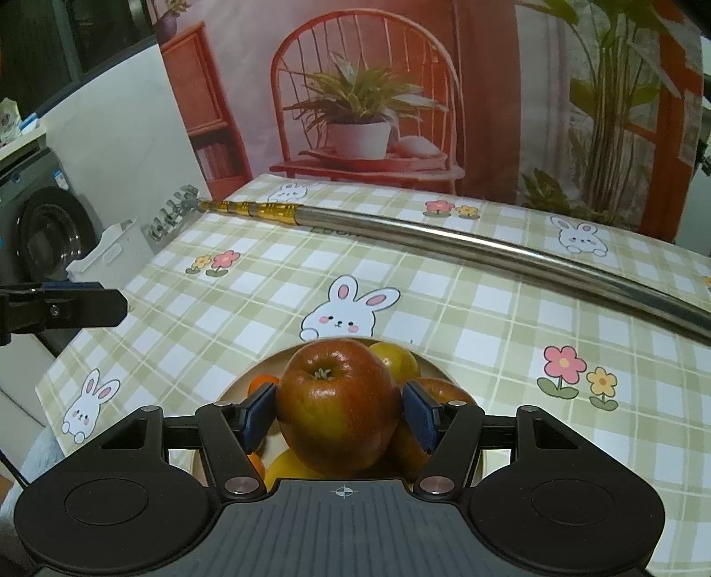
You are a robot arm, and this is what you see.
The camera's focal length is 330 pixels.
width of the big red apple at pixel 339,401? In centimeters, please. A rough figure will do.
Close to 5 centimeters.
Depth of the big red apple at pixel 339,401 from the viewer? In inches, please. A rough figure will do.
4 inches.
